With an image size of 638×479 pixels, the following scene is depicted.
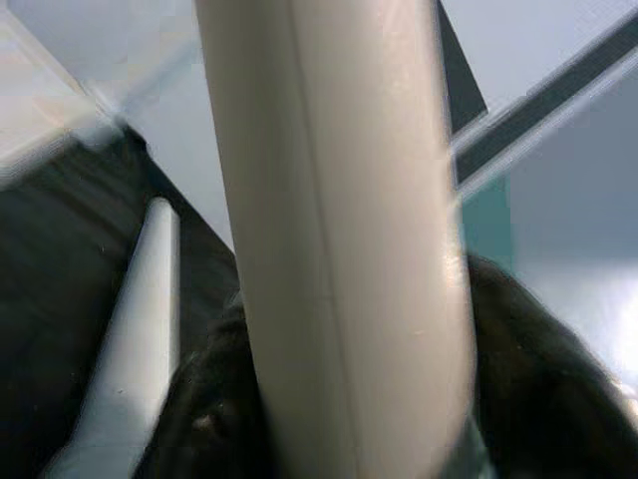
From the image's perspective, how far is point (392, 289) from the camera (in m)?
0.056

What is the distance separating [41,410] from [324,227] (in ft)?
0.564

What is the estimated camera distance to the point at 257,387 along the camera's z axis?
2.43 inches

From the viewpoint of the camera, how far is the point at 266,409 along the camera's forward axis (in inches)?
2.42

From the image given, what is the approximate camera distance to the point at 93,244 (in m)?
0.281

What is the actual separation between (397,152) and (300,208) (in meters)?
0.015

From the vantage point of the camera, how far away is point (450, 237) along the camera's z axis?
0.061 metres

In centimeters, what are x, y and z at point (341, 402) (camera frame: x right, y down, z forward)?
(0.3, 2.4, 5.7)

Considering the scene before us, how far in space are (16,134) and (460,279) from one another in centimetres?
31.8

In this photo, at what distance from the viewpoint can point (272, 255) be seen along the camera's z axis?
0.058 metres

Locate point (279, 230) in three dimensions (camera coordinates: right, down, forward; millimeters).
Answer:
(-6, -1, 57)

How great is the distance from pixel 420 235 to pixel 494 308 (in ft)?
0.061

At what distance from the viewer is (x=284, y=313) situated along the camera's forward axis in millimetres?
58

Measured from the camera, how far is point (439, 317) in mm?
58

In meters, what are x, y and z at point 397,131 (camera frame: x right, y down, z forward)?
(0.011, -0.014, 0.056)

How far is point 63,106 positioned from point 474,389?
1.296ft

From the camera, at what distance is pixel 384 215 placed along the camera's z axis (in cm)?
5.5

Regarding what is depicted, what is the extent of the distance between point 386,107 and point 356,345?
3.3cm
